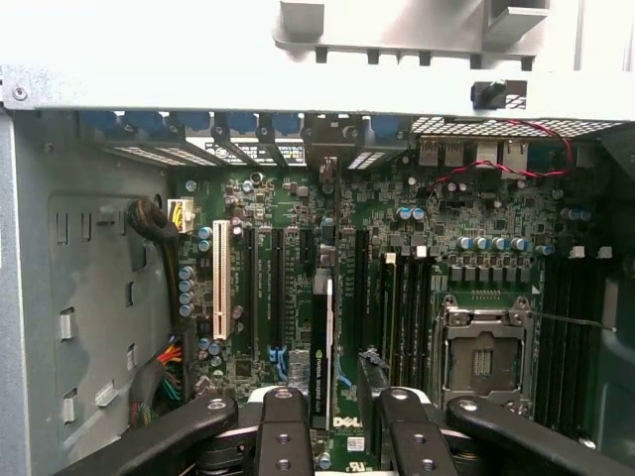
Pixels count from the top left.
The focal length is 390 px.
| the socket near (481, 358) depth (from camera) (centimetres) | 29.6 |
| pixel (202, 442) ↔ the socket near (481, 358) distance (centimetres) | 25.9 |
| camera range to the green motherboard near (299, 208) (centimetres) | 28.7 |
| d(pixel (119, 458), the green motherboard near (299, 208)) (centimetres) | 22.2 |
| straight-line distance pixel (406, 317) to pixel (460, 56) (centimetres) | 20.4 |
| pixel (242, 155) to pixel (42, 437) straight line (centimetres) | 16.3 |
